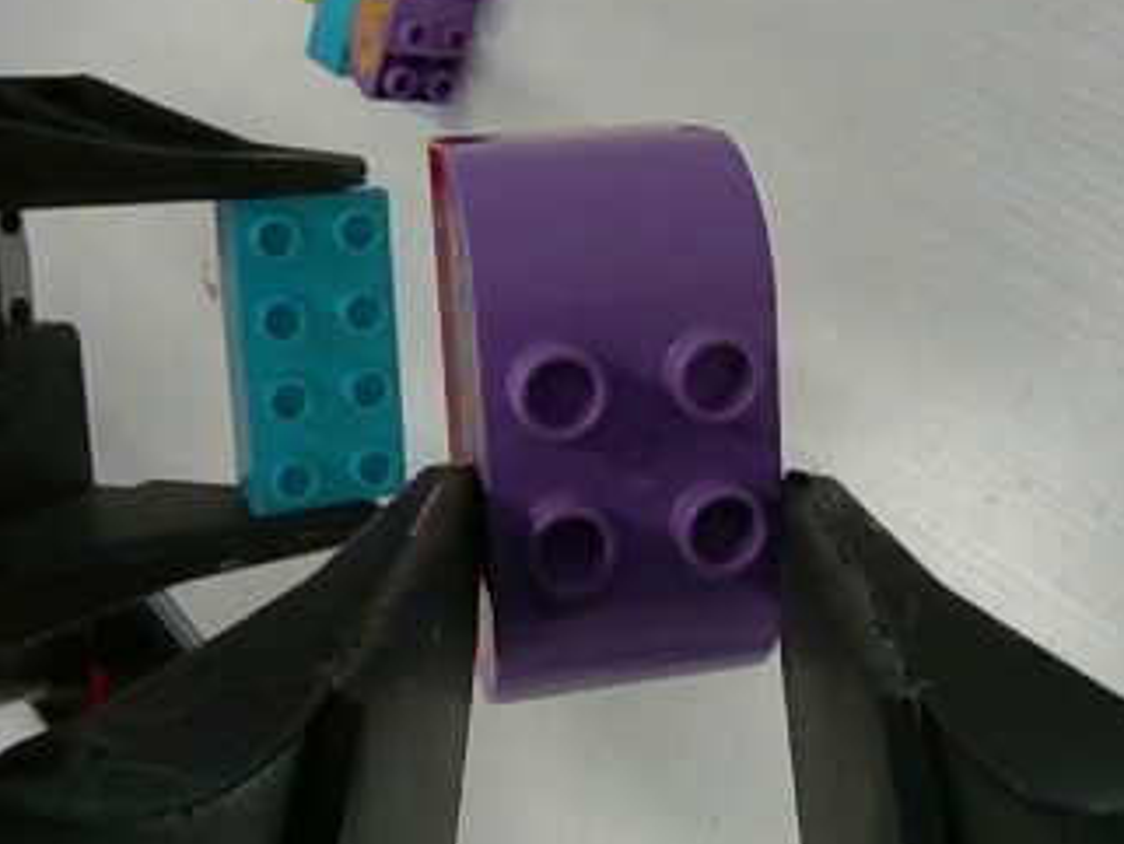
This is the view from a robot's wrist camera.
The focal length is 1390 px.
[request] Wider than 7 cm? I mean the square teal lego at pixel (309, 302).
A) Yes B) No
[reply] B) No
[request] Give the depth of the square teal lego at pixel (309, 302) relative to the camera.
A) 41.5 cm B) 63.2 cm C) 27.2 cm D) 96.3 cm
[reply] C) 27.2 cm
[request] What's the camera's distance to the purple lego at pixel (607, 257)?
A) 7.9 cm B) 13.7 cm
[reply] B) 13.7 cm
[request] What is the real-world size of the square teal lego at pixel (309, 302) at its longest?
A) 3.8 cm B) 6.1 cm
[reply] B) 6.1 cm
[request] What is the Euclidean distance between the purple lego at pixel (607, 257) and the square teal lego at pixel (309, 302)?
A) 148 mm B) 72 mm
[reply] A) 148 mm
